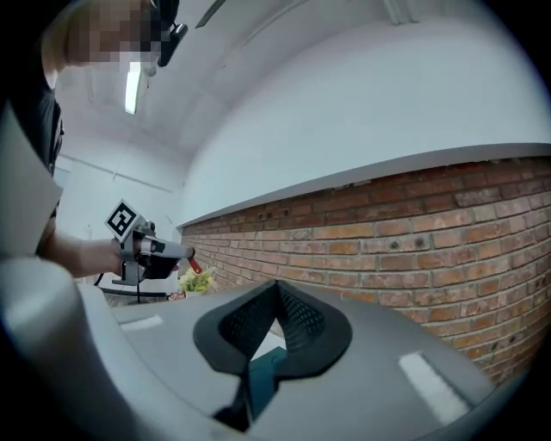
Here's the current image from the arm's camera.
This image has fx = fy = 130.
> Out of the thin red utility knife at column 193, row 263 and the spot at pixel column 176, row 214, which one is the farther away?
the spot at pixel column 176, row 214
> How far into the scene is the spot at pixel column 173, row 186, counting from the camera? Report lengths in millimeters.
2202 mm
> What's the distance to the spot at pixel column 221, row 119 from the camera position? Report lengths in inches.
67.5 in
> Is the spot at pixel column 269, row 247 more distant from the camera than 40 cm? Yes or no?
yes
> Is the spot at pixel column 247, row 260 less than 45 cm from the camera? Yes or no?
no
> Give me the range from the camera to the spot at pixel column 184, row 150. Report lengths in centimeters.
232.1 cm
